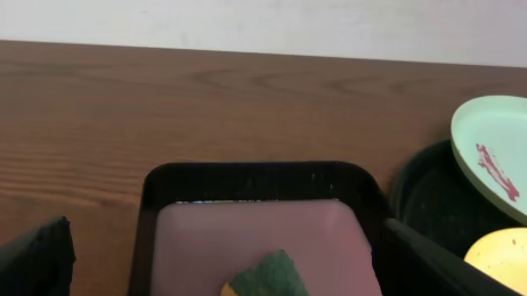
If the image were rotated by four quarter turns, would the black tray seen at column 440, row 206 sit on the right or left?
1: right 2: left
1: right
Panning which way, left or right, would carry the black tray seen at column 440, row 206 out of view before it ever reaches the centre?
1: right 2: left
2: left
